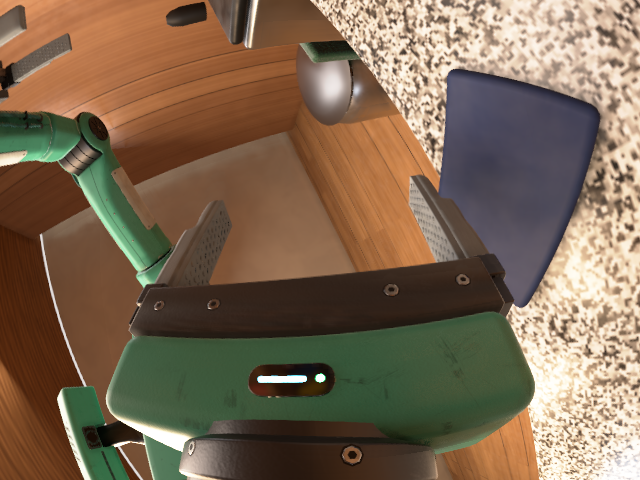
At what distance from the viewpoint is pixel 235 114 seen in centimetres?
197.0

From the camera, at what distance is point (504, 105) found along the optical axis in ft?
0.35

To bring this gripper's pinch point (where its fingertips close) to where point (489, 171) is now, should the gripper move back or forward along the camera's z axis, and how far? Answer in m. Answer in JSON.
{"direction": "back", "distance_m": 0.030}

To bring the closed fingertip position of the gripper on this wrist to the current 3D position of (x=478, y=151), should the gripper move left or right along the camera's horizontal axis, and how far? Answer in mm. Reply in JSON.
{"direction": "right", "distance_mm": 91}

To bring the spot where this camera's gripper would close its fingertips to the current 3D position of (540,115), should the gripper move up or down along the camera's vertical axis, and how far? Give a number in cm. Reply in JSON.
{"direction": "up", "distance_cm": 3.4}

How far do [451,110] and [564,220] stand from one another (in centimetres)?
8.7

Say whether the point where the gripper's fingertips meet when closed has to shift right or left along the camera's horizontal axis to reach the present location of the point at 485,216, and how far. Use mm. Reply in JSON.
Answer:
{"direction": "right", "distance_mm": 101}

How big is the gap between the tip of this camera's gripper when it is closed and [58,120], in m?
0.46

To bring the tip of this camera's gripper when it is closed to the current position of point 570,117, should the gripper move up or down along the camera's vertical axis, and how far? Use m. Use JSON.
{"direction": "up", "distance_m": 0.030}

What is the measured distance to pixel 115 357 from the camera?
6.083 ft

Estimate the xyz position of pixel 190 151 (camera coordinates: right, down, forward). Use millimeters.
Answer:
(-1094, -748, 2118)

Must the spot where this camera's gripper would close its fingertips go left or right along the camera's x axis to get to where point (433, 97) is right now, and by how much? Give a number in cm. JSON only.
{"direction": "right", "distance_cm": 7.7}

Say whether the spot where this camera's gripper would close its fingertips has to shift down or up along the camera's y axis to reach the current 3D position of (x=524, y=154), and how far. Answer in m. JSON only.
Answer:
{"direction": "up", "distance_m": 0.019}

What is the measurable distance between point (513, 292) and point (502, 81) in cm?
12.3

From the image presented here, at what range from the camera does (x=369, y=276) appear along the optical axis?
3.04 inches

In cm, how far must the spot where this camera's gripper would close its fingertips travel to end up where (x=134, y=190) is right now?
47.4

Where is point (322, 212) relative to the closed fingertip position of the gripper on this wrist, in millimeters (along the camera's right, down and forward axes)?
(26, -243, 2539)

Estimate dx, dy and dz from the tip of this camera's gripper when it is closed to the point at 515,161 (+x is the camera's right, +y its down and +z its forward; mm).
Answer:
(103, -17, -48)

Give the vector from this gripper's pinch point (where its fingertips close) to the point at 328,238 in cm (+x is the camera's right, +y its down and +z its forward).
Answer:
(8.3, 0.9, 249.0)

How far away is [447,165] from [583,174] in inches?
3.39
